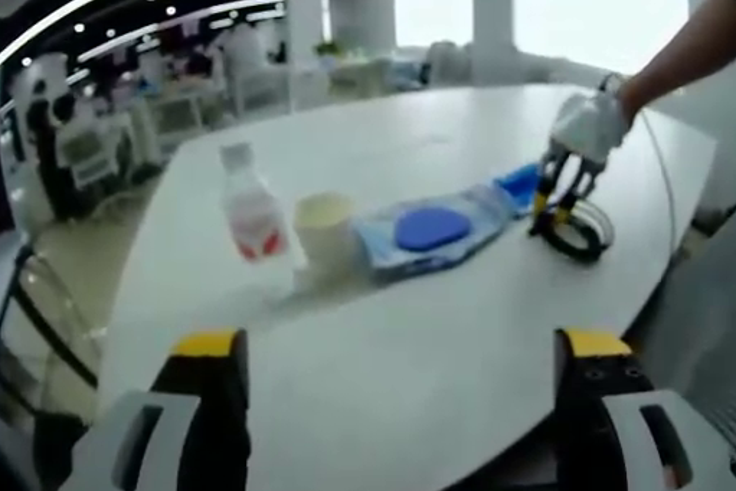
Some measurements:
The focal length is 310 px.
**Question:** Longest visible extent of the cup @ [324, 233]? Round it.
**Answer:** 10cm.

**Question:** Measured side to side, is the cup @ [324, 233] larger than 2.8cm?
**Answer:** Yes

**Question:** What's the distance to the cup @ [324, 233] from the camera position? Round it.
**Answer:** The cup @ [324, 233] sits about 30cm away.

**Question:** Determine the distance from the bottle @ [255, 216] to the cup @ [324, 233]. Round it.
**Answer:** About 7cm, straight-line.

